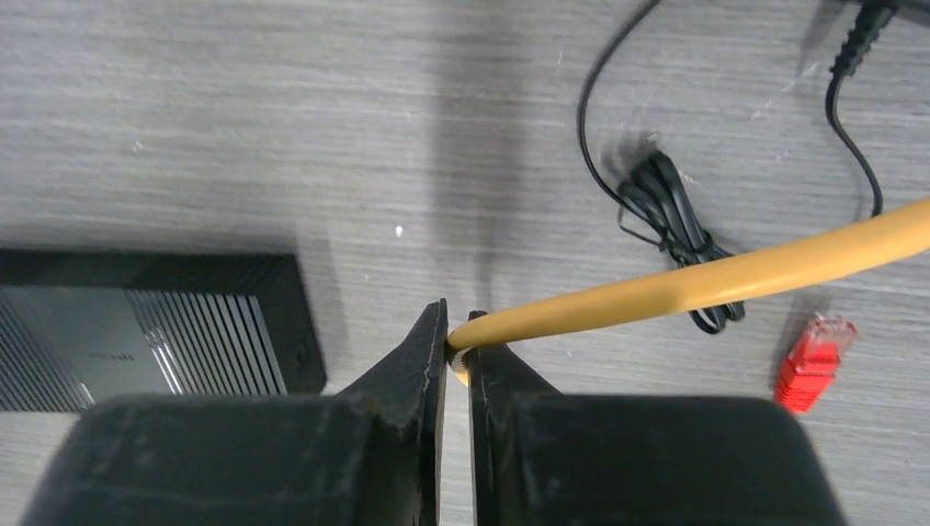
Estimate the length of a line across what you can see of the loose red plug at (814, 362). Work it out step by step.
Real span ≈ 1.7 cm
Endpoints: (793, 347), (835, 377)
Span in the image = sqrt((835 - 793)^2 + (377 - 347)^2) = 52 px
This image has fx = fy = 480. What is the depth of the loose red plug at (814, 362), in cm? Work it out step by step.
Distance = focal length * real span / span in the image = 480 * 1.7 / 52 = 15.7 cm
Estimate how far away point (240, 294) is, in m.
0.155
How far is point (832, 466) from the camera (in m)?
0.203
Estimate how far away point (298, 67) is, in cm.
14.2
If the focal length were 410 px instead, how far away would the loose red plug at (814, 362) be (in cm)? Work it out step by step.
Distance = focal length * real span / span in the image = 410 * 1.7 / 52 = 13.4 cm
